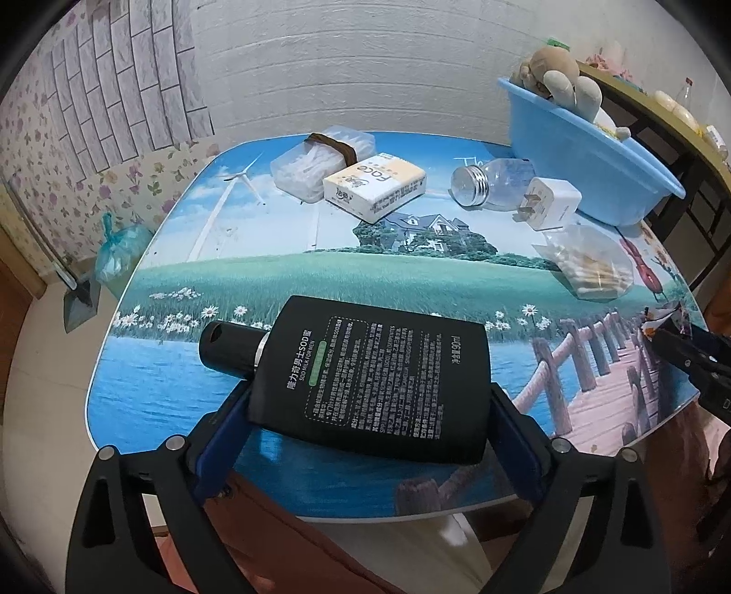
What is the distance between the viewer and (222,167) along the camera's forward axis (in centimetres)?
24.9

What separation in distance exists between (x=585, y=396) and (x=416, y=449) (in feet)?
0.344

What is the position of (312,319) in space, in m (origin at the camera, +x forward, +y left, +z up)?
(0.110, 0.022, -0.005)

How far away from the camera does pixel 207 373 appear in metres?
0.120

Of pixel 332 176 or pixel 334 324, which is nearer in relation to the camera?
pixel 334 324

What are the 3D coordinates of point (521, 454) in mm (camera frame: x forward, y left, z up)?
(67, -47, -45)

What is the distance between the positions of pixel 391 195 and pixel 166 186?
89.9cm

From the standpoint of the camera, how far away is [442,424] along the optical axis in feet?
0.288

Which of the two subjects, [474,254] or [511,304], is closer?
[511,304]

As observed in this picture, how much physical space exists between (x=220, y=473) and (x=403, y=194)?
7.44 inches

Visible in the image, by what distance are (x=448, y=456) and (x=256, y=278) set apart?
0.443 ft

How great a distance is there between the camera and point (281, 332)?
0.348ft

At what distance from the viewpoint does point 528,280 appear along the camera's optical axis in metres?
0.157

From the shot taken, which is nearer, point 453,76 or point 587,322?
point 587,322

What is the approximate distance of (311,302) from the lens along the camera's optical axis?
11.5 cm

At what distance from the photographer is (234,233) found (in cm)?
18.0

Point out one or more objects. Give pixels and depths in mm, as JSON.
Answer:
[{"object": "table", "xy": [320, 283], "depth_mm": 152}, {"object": "black lotion bottle", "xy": [375, 379], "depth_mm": 97}]

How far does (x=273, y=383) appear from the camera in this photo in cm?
9.5
